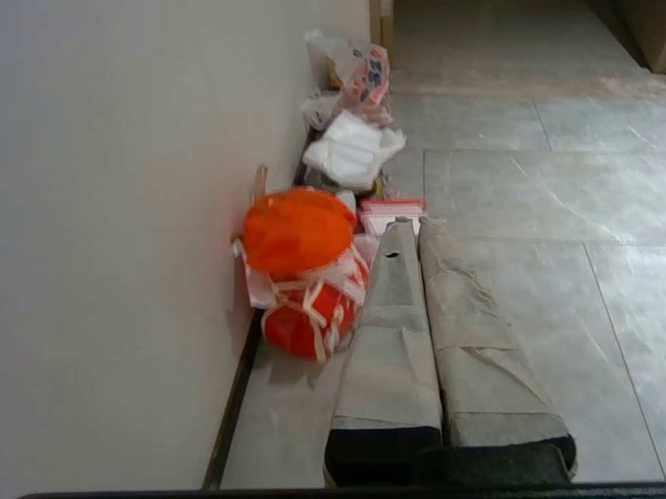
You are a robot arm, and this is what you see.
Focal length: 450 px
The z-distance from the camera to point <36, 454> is 0.435 meters.
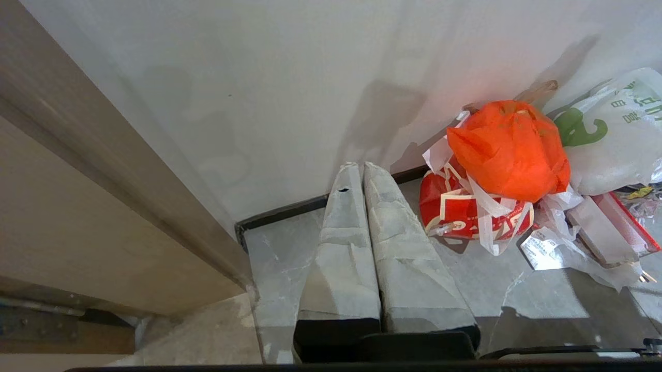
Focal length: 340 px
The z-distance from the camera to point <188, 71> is 0.419 meters.
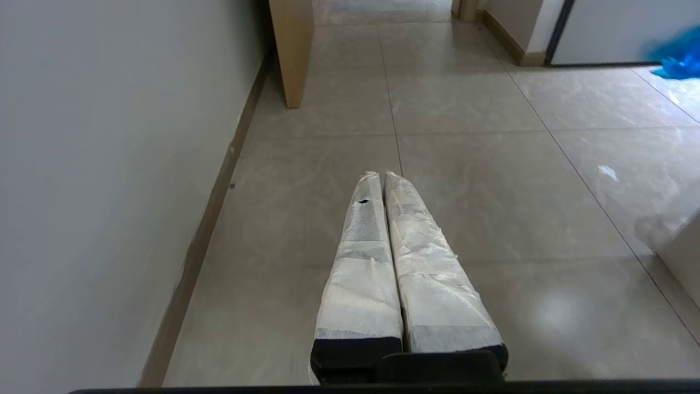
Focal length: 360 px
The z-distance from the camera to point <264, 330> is 0.863 meters.
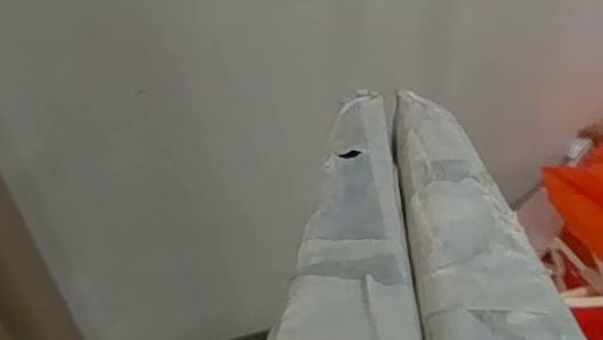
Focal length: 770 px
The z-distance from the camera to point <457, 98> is 0.711 meters.
